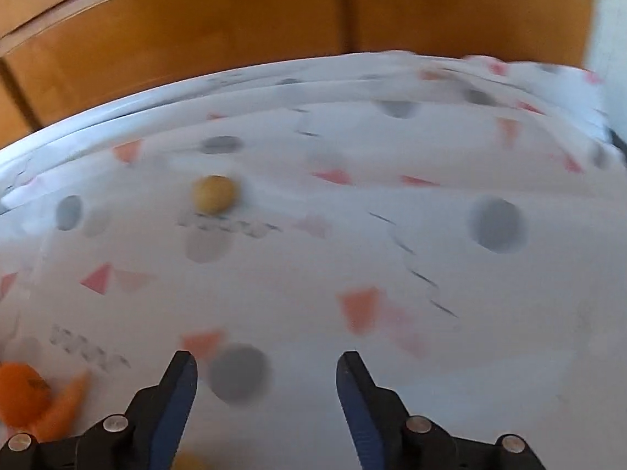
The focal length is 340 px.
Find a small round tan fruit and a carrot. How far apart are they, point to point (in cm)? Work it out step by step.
Small round tan fruit: pixel (216, 193), depth ~ 20.9 cm
Carrot: pixel (54, 424), depth ~ 13.5 cm
Offset in the image plane ~ 14.9 cm
Depth offset = 20.9 - 13.5 = 7.4 cm
Total distance = sqrt(offset in the image plane**2 + depth offset**2) = sqrt(14.9**2 + 7.4**2) = 16.6 cm
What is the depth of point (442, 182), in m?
0.192
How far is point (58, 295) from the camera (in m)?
0.203
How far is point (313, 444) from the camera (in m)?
0.128
